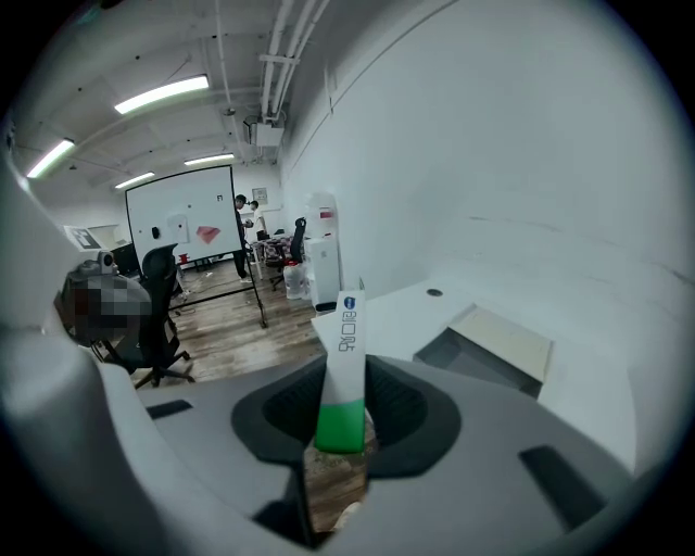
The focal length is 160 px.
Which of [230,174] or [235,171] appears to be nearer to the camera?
[230,174]

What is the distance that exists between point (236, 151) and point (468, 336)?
4.795 meters

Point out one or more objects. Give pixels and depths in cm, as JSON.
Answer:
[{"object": "container", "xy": [490, 346], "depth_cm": 24.5}, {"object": "package", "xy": [342, 368], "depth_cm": 9.2}]

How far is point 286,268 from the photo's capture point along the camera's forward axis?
200.7cm

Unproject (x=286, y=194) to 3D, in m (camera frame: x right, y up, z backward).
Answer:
(-1.439, 1.914, -3.509)

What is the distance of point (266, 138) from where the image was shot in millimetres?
2325

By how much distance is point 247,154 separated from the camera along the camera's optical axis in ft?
10.228

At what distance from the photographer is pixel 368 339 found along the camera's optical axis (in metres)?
0.402

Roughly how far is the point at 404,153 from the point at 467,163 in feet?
1.117

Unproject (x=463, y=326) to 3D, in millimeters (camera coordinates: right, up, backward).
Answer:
(257, -112, -310)

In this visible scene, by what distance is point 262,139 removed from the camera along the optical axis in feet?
7.638

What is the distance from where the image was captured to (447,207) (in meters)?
0.573

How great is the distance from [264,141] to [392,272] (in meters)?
3.480

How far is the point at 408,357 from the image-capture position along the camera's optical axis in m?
0.331

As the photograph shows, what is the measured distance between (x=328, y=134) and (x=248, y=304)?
87.66 inches

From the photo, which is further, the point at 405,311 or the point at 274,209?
the point at 274,209

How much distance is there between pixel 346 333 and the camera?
10.8 centimetres

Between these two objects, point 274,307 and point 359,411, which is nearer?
point 359,411
